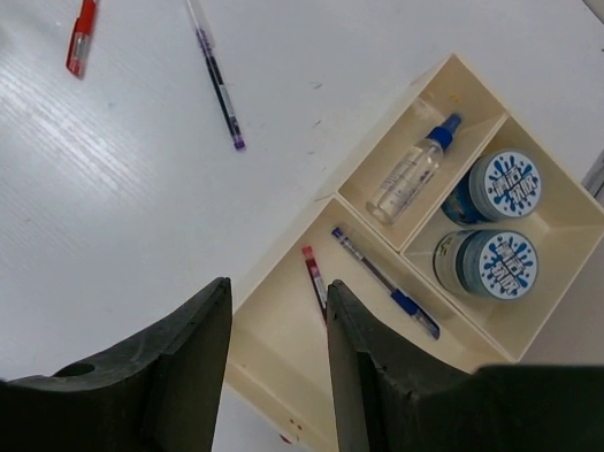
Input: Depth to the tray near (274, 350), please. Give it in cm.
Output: 41.1 centimeters
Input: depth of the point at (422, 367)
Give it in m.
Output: 0.078 meters
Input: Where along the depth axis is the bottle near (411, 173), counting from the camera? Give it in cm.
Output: 42.4 centimeters
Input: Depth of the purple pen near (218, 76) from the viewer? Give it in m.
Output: 0.407 meters
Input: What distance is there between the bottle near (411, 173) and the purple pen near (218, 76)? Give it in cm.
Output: 19.8 centimeters
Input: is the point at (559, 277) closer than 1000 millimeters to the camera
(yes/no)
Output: yes
